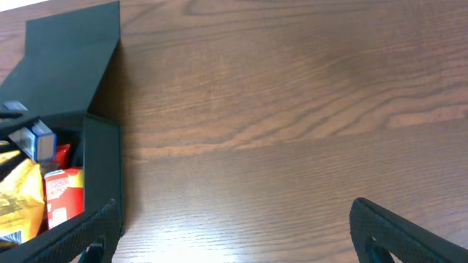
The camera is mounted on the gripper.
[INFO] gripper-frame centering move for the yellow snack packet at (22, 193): Left: 0.297m, then down: 0.148m.
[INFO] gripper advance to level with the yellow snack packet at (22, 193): 0.191m.
